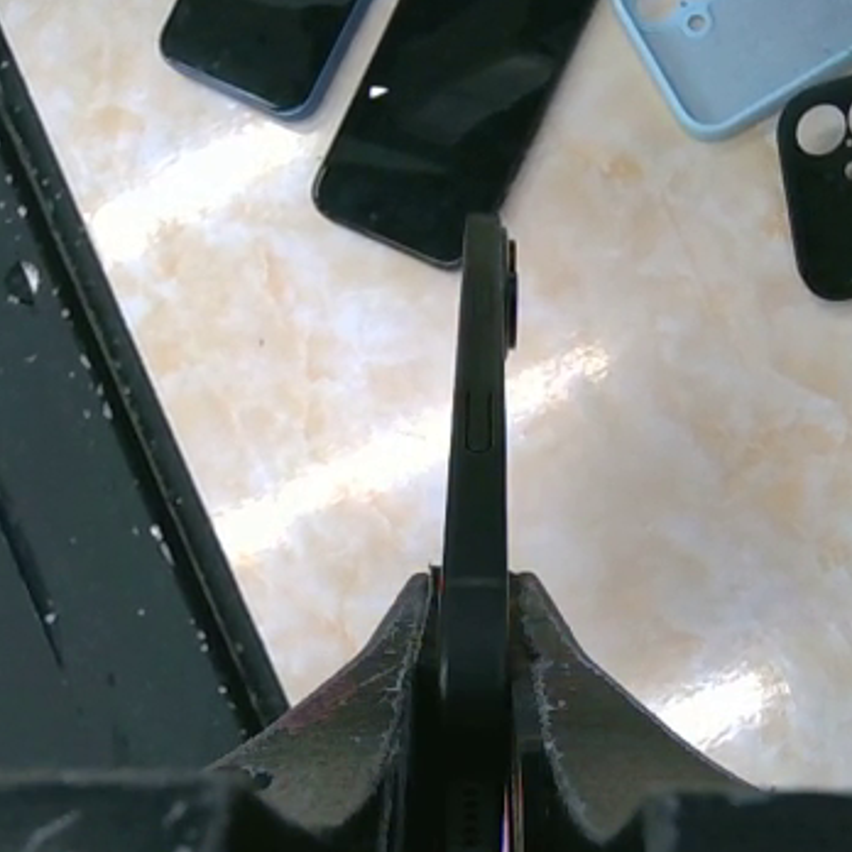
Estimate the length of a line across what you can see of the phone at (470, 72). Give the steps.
True size ≈ 6.9 cm
Edge pixels: (387, 33), (544, 107)
Size in pixels = √((544 - 387)² + (107 - 33)²) = 174 px
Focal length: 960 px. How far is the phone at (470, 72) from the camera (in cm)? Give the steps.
Depth = focal length × true size / size in pixels = 960 × 6.9 / 174 = 38.1 cm
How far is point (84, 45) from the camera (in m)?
0.402
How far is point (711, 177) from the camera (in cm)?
36.2
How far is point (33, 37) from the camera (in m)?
0.405
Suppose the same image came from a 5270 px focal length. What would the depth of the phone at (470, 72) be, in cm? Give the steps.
Depth = focal length × true size / size in pixels = 5270 × 6.9 / 174 = 209.0 cm
